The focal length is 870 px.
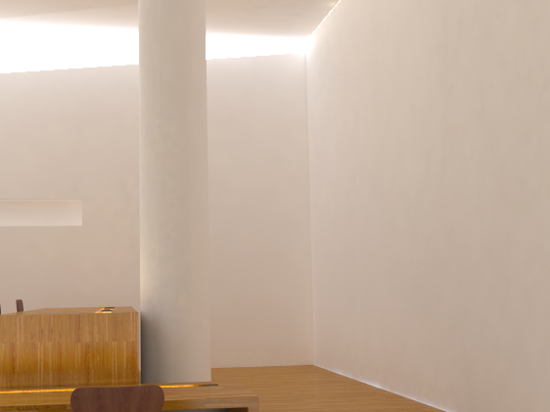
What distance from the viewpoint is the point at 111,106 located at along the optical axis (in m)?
8.41

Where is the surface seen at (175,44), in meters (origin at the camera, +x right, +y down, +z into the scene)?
(-0.61, -0.99, 5.29)

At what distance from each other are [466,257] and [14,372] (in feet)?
8.19

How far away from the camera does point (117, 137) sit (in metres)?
8.39

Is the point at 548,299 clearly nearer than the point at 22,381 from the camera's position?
Yes

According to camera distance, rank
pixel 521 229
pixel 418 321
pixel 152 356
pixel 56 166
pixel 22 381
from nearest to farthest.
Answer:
pixel 521 229, pixel 22 381, pixel 152 356, pixel 418 321, pixel 56 166

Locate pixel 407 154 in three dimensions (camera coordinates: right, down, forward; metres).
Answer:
(0.87, -0.34, 5.73)

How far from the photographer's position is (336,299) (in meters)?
7.63

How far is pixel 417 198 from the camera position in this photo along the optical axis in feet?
18.2

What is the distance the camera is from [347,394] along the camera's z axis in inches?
234

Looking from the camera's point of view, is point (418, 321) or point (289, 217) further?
point (289, 217)

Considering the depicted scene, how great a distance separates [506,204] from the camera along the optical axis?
14.0ft

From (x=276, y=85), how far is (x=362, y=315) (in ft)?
9.53

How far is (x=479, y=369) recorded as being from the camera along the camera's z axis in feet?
15.1

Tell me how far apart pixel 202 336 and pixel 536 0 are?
2.66 meters

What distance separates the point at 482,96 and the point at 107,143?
15.4ft

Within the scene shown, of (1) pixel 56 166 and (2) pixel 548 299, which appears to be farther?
(1) pixel 56 166

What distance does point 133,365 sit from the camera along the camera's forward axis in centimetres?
464

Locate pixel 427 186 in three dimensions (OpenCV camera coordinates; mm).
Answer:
(934, -120, 5363)

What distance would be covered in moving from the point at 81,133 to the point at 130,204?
0.83 meters

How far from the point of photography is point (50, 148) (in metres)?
8.27

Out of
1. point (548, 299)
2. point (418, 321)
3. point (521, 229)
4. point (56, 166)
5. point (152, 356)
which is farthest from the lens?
point (56, 166)

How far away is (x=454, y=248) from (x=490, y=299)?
54cm
